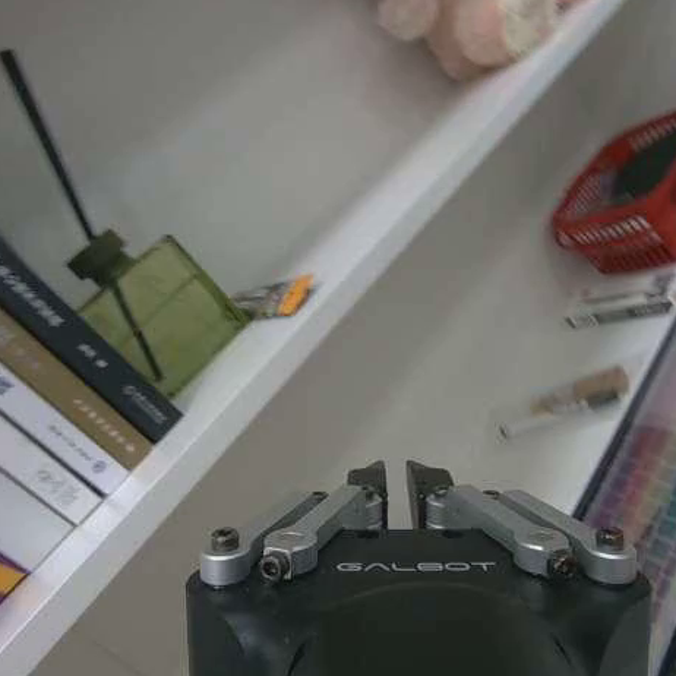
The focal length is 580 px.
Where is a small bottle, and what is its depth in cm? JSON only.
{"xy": [158, 309], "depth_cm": 41.2}
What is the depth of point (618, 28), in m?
0.798
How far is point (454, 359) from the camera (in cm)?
72.8
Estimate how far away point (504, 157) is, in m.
0.792
